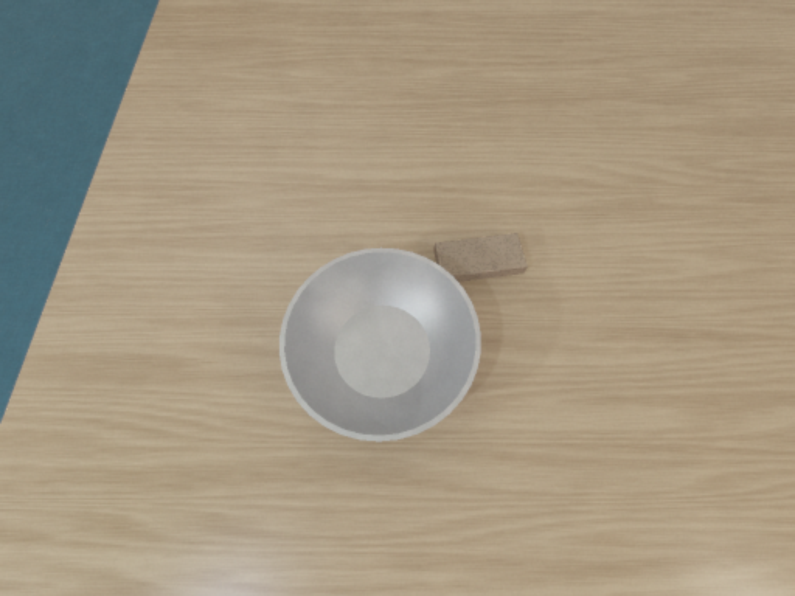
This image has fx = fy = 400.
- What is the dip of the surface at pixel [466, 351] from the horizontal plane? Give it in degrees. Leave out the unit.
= 61
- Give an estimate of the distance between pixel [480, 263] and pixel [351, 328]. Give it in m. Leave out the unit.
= 0.10
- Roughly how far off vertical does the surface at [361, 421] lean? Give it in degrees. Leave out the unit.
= 34
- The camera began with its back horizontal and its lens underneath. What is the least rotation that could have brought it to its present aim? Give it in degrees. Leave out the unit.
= 24
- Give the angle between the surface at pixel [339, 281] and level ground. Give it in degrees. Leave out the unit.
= 57
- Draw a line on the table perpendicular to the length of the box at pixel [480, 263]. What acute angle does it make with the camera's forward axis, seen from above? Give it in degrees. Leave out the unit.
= 8
